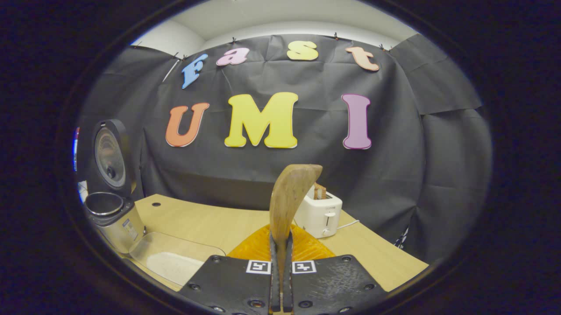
Prompt: How much distance separates the camera from the spot at pixel (267, 239)? Measure in cm. A rough figure will do.
Response: 10

Prompt: Is the wooden spoon seen at (289, 197) nearer the camera than the spot at pixel (280, 113) is?
Response: yes

Prompt: How far into the scene is the spot at pixel (331, 180), counting from the camera? Measure in cm. A rough figure will do.
Response: 63

Prompt: How far away does the spot at pixel (240, 181) sit from the point where this was shot? Measure in cm. A rough figure will do.
Response: 65

